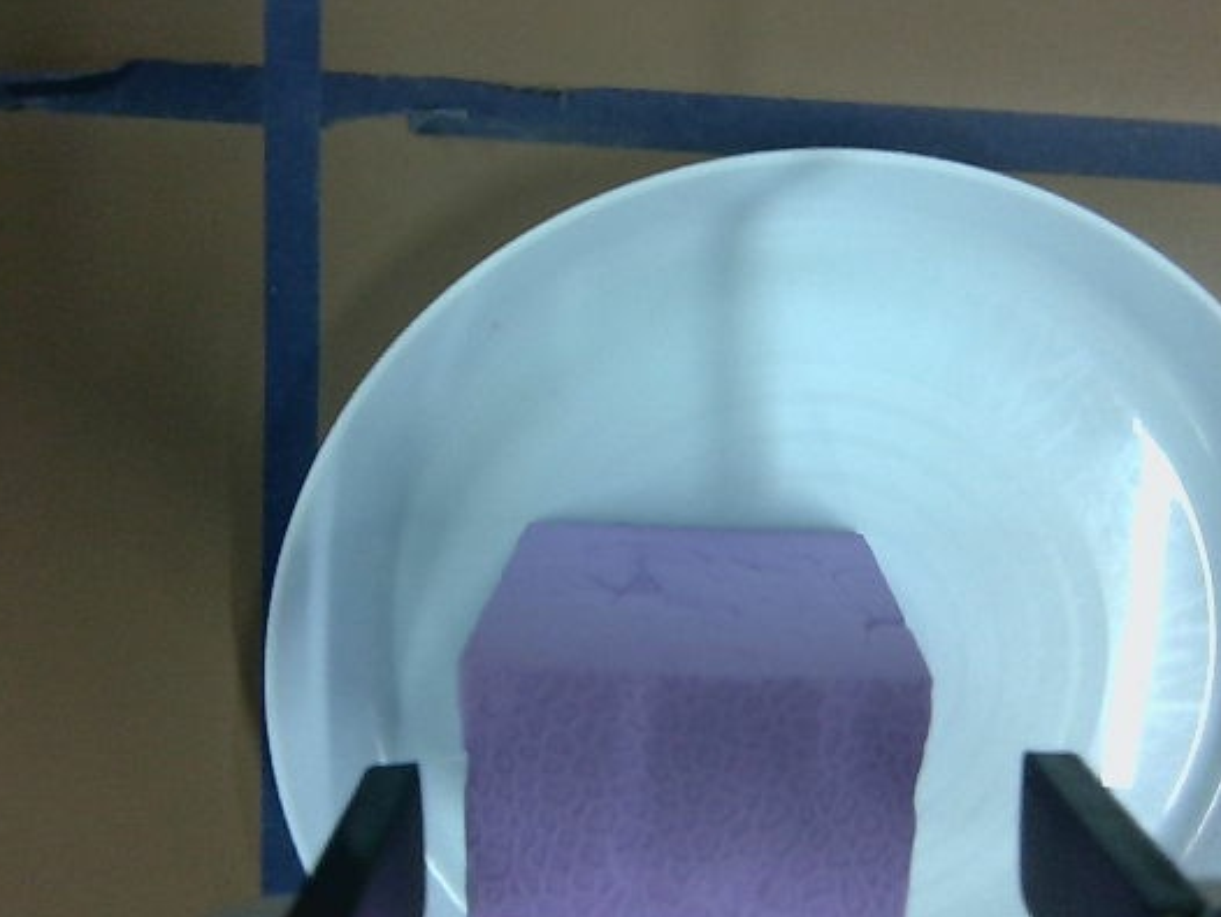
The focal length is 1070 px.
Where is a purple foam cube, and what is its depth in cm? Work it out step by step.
Position in the image: (690, 739)
Opposite edges: (465, 741), (925, 741)
Span in the image = 925 - 465 = 460 px
Actual span: about 6.2 cm
Depth = focal length * actual span / span in the image = 1070 * 6.2 / 460 = 14.4 cm
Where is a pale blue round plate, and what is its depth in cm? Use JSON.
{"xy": [1050, 472], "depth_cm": 19.3}
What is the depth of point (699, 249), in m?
0.185
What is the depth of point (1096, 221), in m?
0.175
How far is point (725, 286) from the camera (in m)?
0.187
